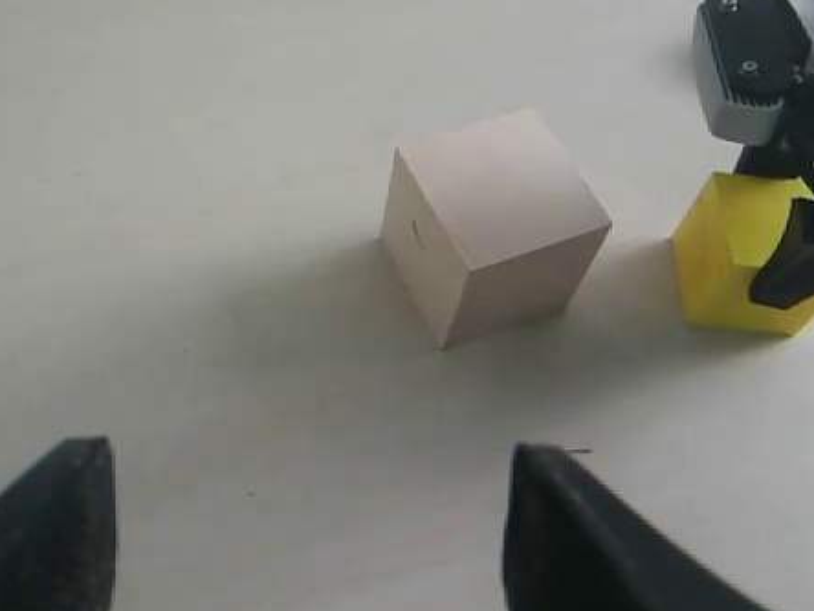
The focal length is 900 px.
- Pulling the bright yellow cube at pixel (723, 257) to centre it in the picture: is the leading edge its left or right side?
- left
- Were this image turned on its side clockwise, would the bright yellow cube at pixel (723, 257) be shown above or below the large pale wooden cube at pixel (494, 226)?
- below
